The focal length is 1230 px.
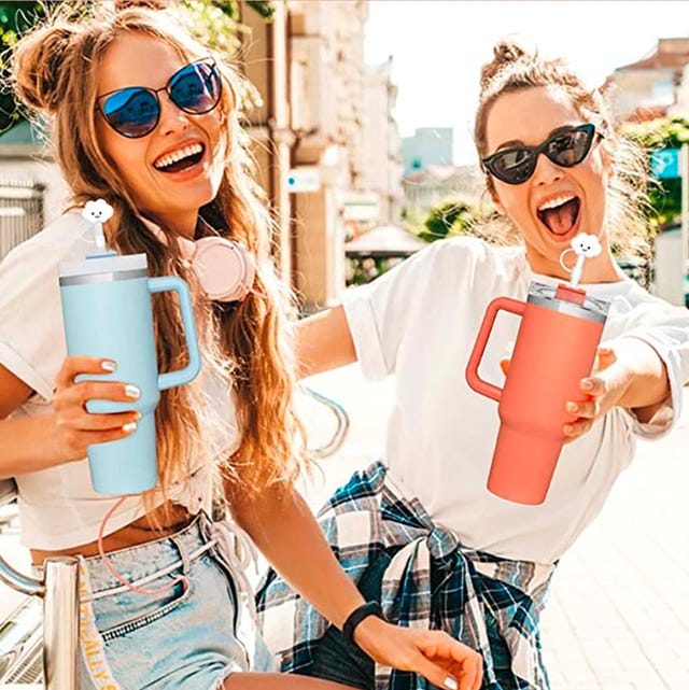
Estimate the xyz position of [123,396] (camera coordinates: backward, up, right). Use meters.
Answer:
(-1.29, -0.05, -0.23)

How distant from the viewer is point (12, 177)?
49.0ft

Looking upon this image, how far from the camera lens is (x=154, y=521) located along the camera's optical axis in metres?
1.70

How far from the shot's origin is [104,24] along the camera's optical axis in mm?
1733

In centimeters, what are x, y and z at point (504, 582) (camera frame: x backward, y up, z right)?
(-196, -38, 25)

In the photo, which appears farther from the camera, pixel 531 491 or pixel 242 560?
pixel 242 560

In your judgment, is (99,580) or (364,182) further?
(364,182)

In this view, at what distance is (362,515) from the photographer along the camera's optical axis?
207 cm

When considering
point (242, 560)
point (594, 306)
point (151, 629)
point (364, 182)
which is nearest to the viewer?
point (594, 306)

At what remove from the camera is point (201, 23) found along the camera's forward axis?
8672mm

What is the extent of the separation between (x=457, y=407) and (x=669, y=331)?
0.36 m

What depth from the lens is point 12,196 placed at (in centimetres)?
1384

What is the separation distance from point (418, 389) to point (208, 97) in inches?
24.0

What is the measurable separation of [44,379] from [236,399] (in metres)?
0.38

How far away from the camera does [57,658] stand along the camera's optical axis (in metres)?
1.52

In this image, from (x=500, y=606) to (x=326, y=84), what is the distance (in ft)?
126

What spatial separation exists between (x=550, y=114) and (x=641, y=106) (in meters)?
0.99

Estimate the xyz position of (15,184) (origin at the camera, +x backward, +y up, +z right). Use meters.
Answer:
(-14.03, 1.83, -3.75)

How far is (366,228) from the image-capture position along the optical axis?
69938 mm

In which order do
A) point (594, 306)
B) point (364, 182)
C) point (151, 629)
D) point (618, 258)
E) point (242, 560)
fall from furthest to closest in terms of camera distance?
point (364, 182) > point (618, 258) > point (242, 560) > point (151, 629) > point (594, 306)

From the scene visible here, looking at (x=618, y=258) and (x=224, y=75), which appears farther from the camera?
(x=618, y=258)

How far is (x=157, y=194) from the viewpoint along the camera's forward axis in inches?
66.9

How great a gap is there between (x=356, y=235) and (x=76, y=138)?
6316cm
